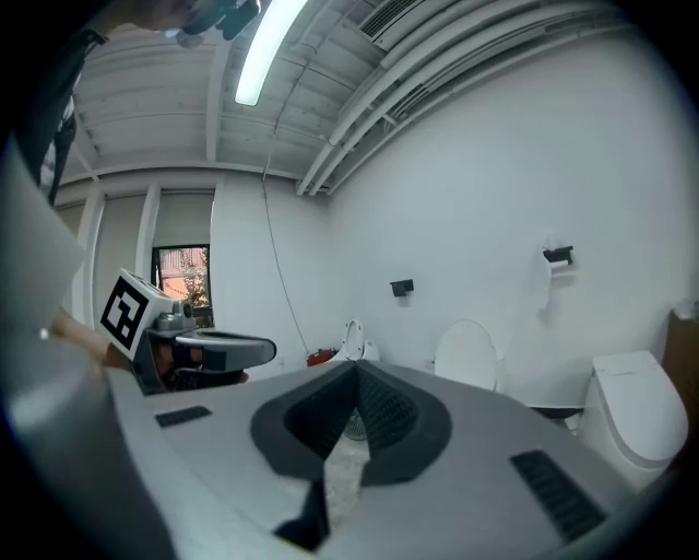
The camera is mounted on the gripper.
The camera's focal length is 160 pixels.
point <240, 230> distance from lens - 1.715 meters
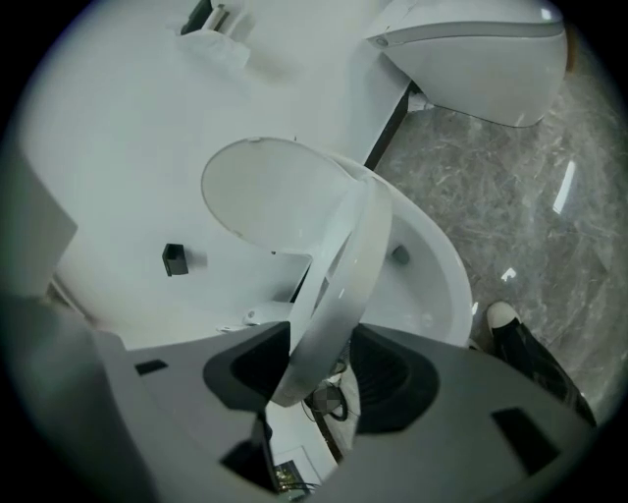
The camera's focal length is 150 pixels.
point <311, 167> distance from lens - 0.379 meters
